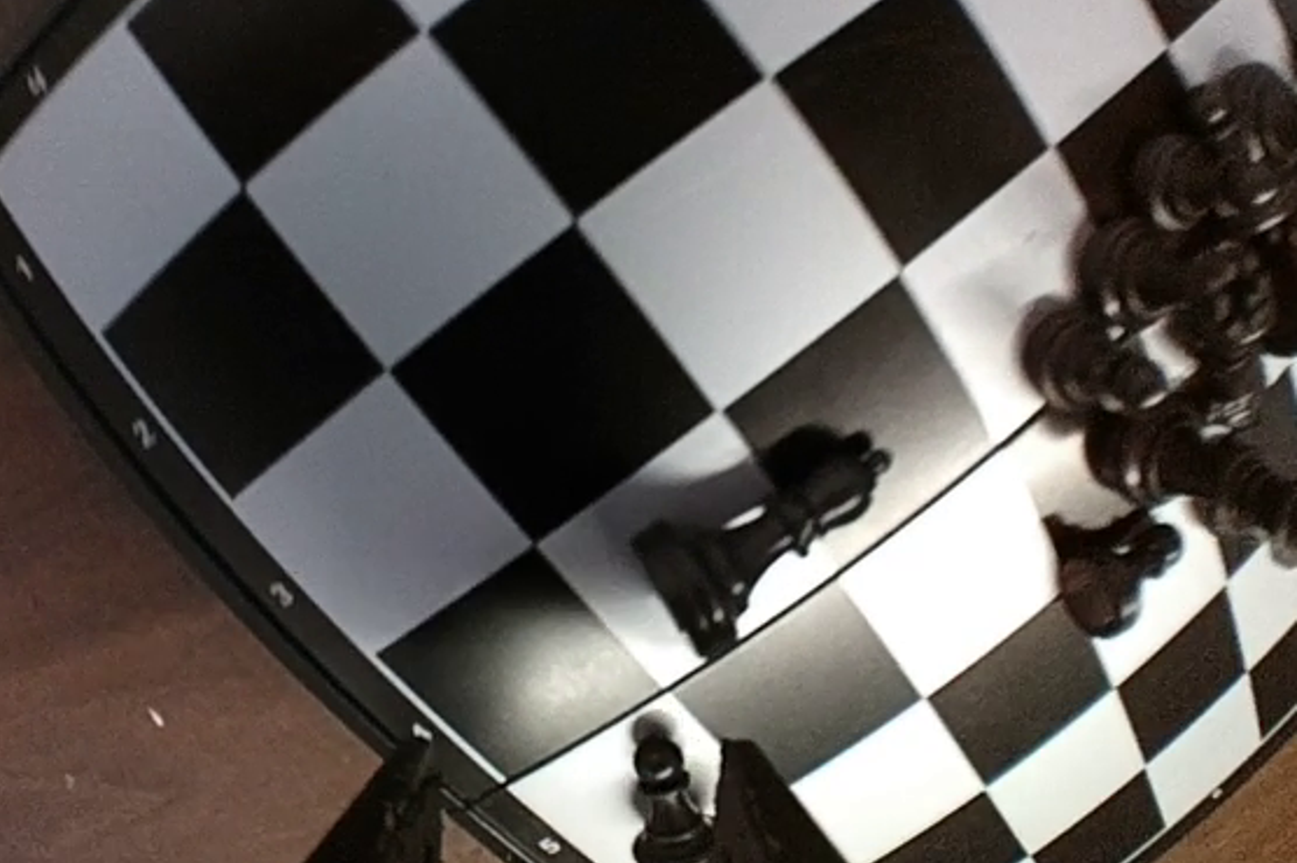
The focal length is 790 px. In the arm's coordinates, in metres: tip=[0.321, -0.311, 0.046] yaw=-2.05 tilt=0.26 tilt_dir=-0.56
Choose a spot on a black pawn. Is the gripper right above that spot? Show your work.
Black pawn: at (1106, 563)
Going straight down, the gripper lands at: (578, 693)
Error right in the image ≈ 0.084 m
Error up in the image ≈ 0.021 m
Image right, in the arm's axes = (cos(yaw), sin(yaw)) = (cos(-2.05), sin(-2.05)) = (-0.461, -0.887)
Image up, in the arm's axes = (-sin(yaw), cos(yaw)) = (0.887, -0.461)
Move = error right × image right + error up × image up = 0.084 × (-0.461, -0.887) + 0.021 × (0.887, -0.461) = (-0.020, -0.084) m
New position = tip + move = (0.321, -0.311) + (-0.020, -0.084) = (0.301, -0.395) m
Length of the move = √((-0.020)² + (-0.084)²) = 0.086 m
Lined up (within 0.02 m)? 0.086 ≥ 0.02, so no
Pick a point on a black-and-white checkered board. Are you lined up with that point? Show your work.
Black-and-white checkered board: at (575, 143)
Going straight down, the gripper lands at: (578, 693)
Error right in the image ≈ -0.001 m
Error up in the image ≈ 0.080 m
Image right, in the arm's axes = (cos(yaw), sin(yaw)) = (cos(-2.05), sin(-2.05)) = (-0.461, -0.887)
Image up, in the arm's axes = (-sin(yaw), cos(yaw)) = (0.887, -0.461)
Move = error right × image right + error up × image up = -0.001 × (-0.461, -0.887) + 0.080 × (0.887, -0.461) = (0.071, -0.036) m
New position = tip + move = (0.321, -0.311) + (0.071, -0.036) = (0.392, -0.347) m
Length of the move = √(0.071² + (-0.036)²) = 0.080 m
Lined up (within 0.02 m)? 0.080 ≥ 0.02, so no
